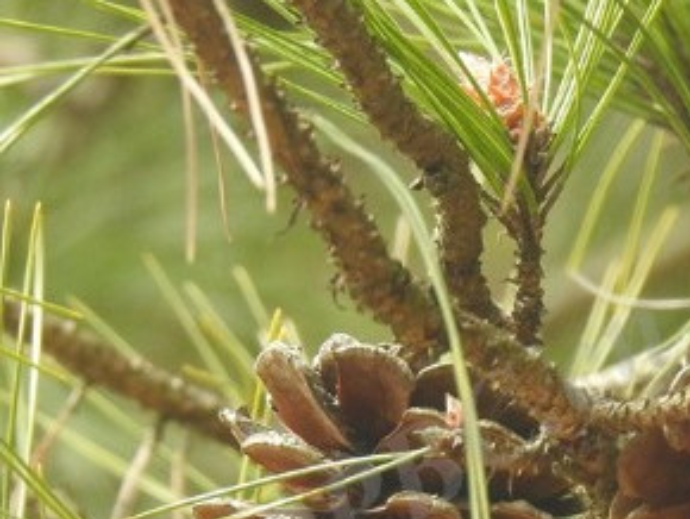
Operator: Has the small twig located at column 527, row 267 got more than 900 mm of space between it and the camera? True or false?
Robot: false
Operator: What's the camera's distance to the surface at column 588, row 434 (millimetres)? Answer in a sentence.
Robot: The photo places the surface at column 588, row 434 at a depth of 387 mm.
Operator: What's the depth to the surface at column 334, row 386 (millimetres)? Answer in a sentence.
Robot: The surface at column 334, row 386 has a depth from the camera of 405 mm.
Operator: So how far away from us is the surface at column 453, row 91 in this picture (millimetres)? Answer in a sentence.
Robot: From the look of it, the surface at column 453, row 91 is 392 mm from the camera.
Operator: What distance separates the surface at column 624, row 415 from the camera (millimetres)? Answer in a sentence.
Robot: The distance between the camera and the surface at column 624, row 415 comes out to 385 mm.
